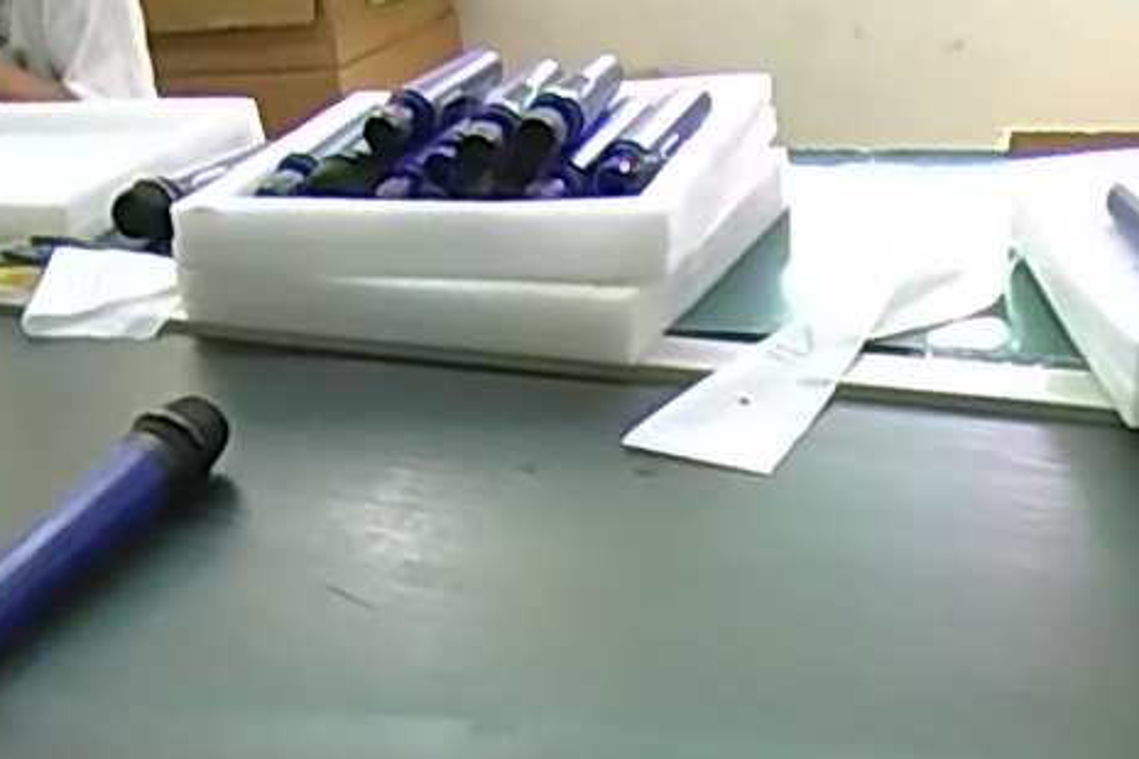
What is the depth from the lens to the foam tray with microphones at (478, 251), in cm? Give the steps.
Edges: (175, 244), (784, 208)
Actual span parallel to the image plane ≈ 44.1 cm
Apparent span = sqrt((784 - 175)^2 + (244 - 208)^2) = 610 px
Focal length ≈ 1430 px
Distance = focal length * actual span / apparent span = 1430 * 44.1 / 610 = 103.4 cm
